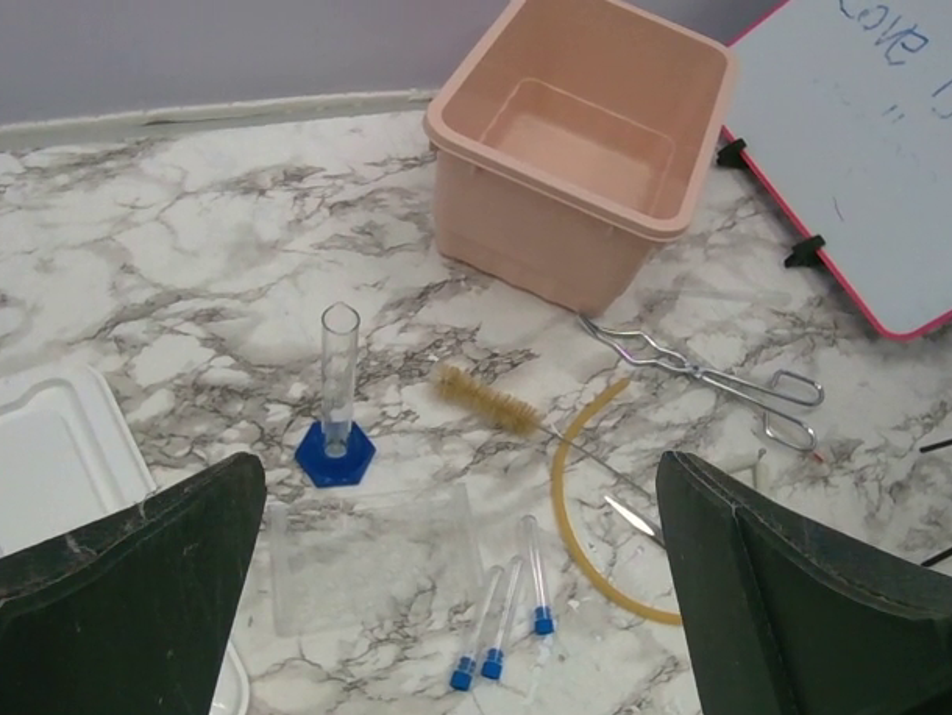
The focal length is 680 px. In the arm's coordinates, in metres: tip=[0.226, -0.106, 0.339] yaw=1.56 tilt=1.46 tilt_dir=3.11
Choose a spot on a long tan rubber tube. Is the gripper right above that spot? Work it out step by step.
Long tan rubber tube: at (648, 612)
Going straight down, the gripper lands at: (371, 703)
Error right in the image ≈ 0.190 m
Error up in the image ≈ 0.063 m
Image right, in the arm's axes = (cos(yaw), sin(yaw)) = (cos(1.56), sin(1.56)) = (0.011, 1.000)
Image up, in the arm's axes = (-sin(yaw), cos(yaw)) = (-1.000, 0.011)
Move = error right · image right + error up · image up = 0.190 · (0.011, 1.000) + 0.063 · (-1.000, 0.011) = (-0.061, 0.191) m
Goal = tip + move = (0.226, -0.106) + (-0.061, 0.191) = (0.165, 0.085) m
Distance to move = √((-0.061)² + 0.191²) = 0.201 m
Lined up (within 0.02 m)? 0.201 ≥ 0.02, so no
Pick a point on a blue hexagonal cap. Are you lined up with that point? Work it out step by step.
Blue hexagonal cap: at (336, 472)
Going straight down, the gripper lands at: (371, 703)
Error right in the image ≈ -0.039 m
Error up in the image ≈ 0.150 m
Image right, in the arm's axes = (cos(yaw), sin(yaw)) = (cos(1.56), sin(1.56)) = (0.011, 1.000)
Image up, in the arm's axes = (-sin(yaw), cos(yaw)) = (-1.000, 0.011)
Move = error right · image right + error up · image up = -0.039 · (0.011, 1.000) + 0.150 · (-1.000, 0.011) = (-0.150, -0.037) m
Goal = tip + move = (0.226, -0.106) + (-0.150, -0.037) = (0.076, -0.143) m
Distance to move = √((-0.150)² + (-0.037)²) = 0.154 m
Lined up (within 0.02 m)? 0.154 ≥ 0.02, so no
